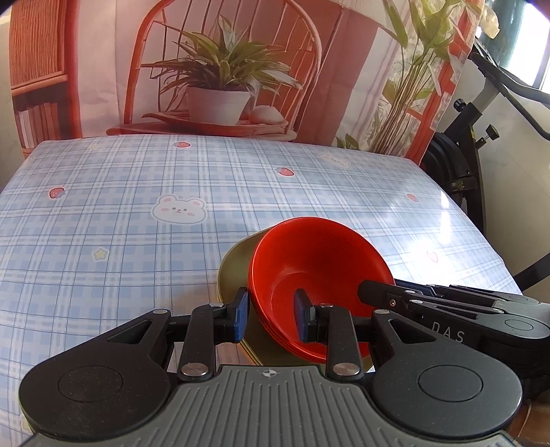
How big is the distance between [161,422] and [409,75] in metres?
0.806

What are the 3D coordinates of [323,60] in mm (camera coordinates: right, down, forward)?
(125, -395, 486)

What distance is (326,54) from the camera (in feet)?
1.562

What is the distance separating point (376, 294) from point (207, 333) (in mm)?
138

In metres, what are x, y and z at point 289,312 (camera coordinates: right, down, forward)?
(0.015, 0.061, 0.189)

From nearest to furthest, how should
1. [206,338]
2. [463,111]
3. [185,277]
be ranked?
[206,338] → [185,277] → [463,111]

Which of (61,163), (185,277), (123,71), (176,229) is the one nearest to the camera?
(185,277)

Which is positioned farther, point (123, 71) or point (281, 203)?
point (123, 71)

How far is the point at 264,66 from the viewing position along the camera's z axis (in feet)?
1.546

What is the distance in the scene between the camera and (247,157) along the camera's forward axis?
0.419m

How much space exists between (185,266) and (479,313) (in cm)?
24.5

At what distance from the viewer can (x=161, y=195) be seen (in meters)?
0.309

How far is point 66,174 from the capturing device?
0.296 m

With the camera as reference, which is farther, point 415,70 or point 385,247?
point 415,70

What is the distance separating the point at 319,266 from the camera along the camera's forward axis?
0.701 feet

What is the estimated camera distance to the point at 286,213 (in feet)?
1.115

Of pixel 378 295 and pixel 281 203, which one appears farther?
pixel 281 203

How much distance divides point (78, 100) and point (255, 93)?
1.325 feet

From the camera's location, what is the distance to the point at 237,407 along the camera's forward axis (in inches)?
1.84

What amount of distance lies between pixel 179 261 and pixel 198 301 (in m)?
0.049

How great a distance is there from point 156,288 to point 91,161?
0.265 metres

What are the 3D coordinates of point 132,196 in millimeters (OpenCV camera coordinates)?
(-177, -46, 296)

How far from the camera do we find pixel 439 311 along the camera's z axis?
4.36 inches
